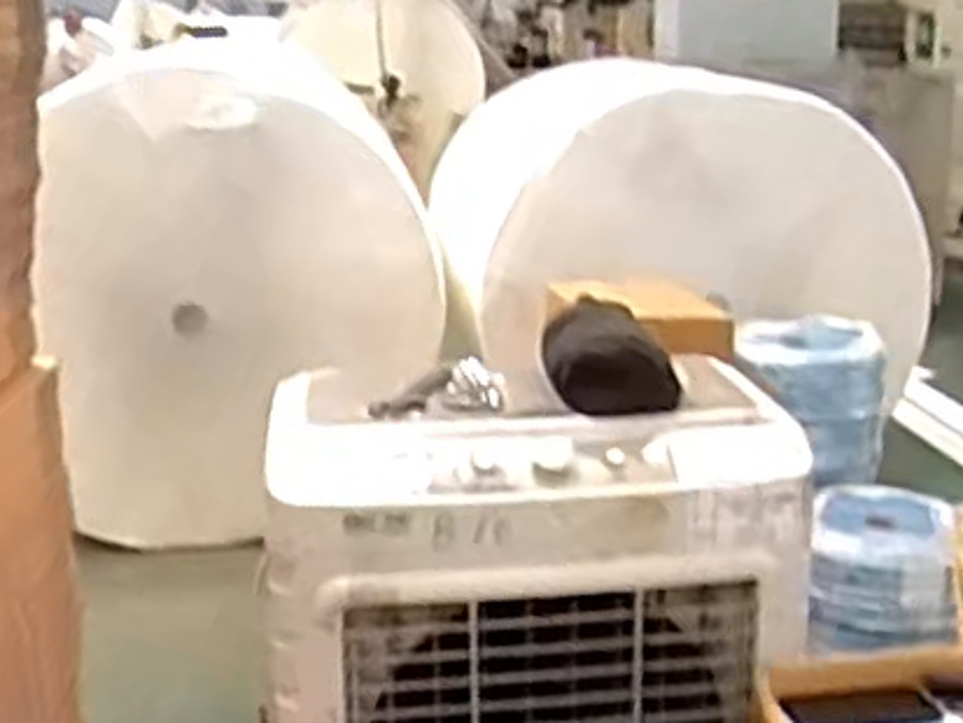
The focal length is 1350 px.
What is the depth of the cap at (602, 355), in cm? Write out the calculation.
Endpoints: (540, 355), (670, 356)
Physical size ≈ 15.4 cm
Apparent size = √((670 - 540)² + (356 - 355)²) = 130 px
Depth = focal length · physical size / apparent size = 1350 · 15.4 / 130 = 159.9 cm
